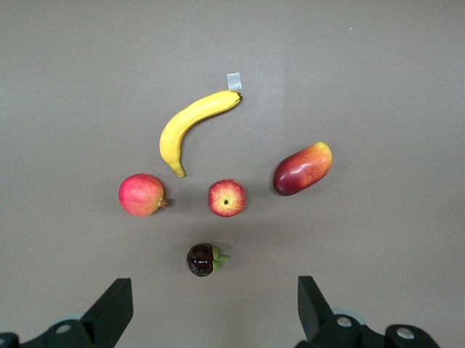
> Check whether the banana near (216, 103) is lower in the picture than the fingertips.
No.
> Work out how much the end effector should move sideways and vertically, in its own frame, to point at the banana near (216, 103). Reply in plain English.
To line the gripper up with the banana near (216, 103) in its own frame, it should move 2.1 centimeters to the left and 16.1 centimeters up.
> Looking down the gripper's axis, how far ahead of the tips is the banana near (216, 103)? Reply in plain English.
The fingertips would draw even with the banana near (216, 103) after a forward move of 33.9 centimeters.
